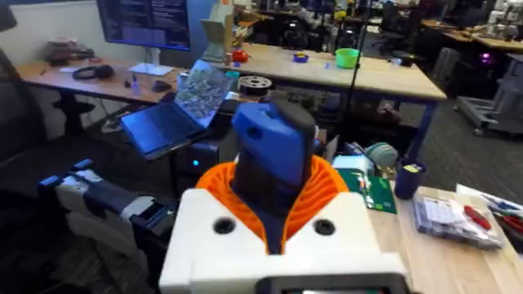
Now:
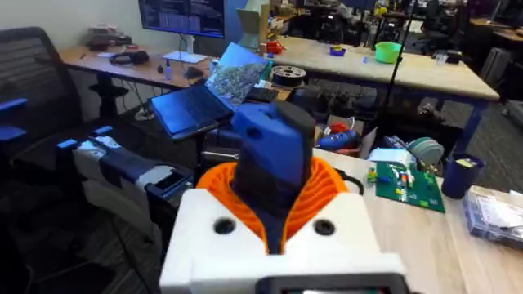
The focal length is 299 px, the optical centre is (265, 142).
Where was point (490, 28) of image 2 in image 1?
[439, 30]
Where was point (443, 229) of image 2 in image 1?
[395, 228]
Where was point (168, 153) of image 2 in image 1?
[140, 168]
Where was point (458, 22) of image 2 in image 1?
[411, 23]
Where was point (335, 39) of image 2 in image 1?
[298, 45]
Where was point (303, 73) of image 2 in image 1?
[269, 82]
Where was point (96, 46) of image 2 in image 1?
[56, 60]
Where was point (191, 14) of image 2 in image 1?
[155, 27]
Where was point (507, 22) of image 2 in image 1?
[454, 23]
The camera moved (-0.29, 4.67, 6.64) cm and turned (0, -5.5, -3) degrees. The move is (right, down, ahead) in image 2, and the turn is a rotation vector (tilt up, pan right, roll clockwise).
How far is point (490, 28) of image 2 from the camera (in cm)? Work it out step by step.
In image 1: (439, 30)
Lens distortion: small
Corrected for the turn = (439, 30) rotated by (0, 5.5, 3) degrees = (486, 33)
Shift in y = 33 - 28 = 5 px, too small to triangulate
Estimated depth ≈ 482.9 cm
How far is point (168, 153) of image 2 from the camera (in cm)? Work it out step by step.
In image 1: (140, 168)
Lens distortion: small
Corrected for the turn = (140, 168) rotated by (0, 5.5, 3) degrees = (171, 161)
Shift in y = 161 - 153 = 8 px, too small to triangulate
Estimated depth ≈ 236.6 cm
